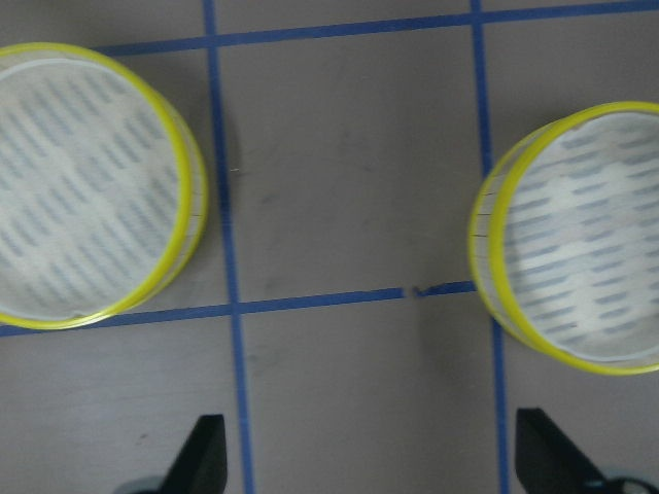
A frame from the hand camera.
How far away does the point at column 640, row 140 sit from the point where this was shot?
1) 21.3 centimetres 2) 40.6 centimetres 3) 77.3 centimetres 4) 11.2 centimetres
2
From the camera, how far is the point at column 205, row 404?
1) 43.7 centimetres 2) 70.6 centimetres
1
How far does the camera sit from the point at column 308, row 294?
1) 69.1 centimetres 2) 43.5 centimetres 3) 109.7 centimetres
2
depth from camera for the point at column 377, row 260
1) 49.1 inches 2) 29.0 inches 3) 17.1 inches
3
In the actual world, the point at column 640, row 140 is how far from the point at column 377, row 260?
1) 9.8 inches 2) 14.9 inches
1
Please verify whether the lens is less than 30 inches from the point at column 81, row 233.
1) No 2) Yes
2
